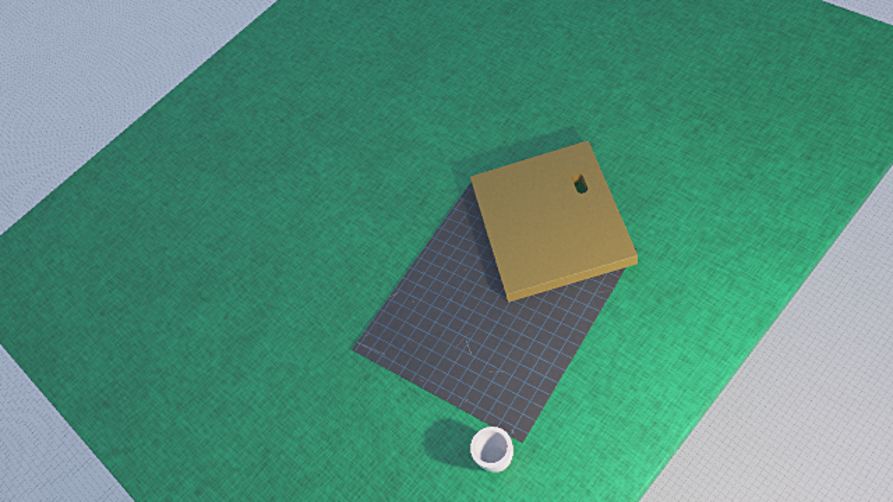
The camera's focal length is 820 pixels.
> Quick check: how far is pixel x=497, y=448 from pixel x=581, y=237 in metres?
Roughly 0.291 m.
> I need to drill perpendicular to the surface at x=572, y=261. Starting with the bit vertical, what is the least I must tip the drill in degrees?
Roughly 0 deg.
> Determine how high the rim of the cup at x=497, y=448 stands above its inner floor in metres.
Roughly 0.037 m.
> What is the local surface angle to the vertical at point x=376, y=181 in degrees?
Roughly 90 deg.
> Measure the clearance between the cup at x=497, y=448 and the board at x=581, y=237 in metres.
Roughly 0.181 m.
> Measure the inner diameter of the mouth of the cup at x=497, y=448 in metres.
Roughly 0.037 m.
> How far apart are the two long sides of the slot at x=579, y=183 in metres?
Roughly 0.015 m.
